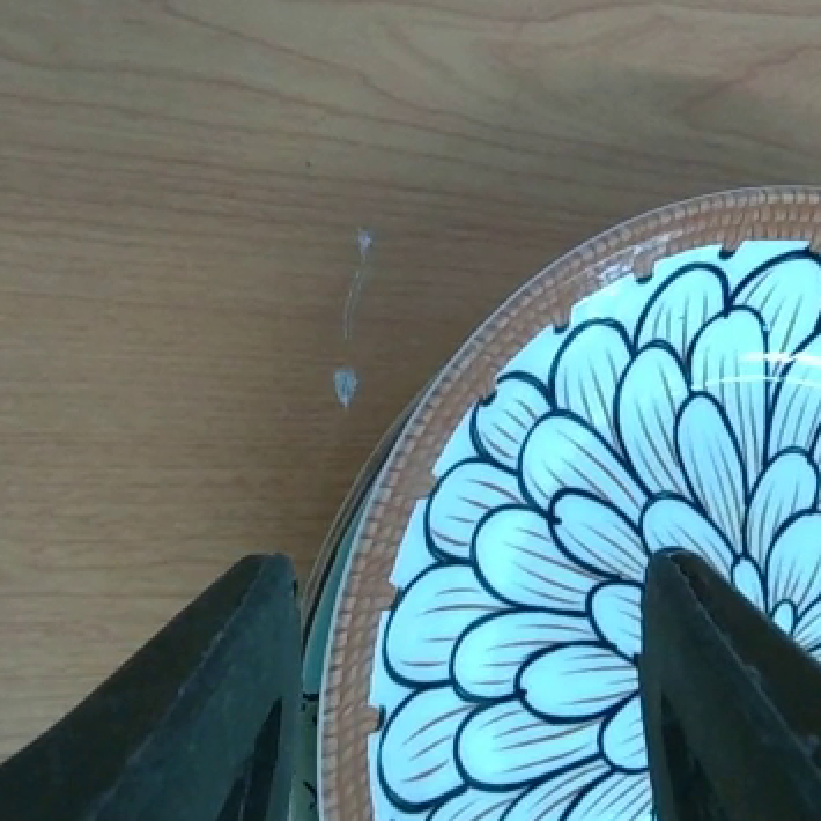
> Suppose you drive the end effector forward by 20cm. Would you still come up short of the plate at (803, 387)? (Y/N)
N.
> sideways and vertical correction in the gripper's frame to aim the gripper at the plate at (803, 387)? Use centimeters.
Go 8.0cm right and 4.1cm down.
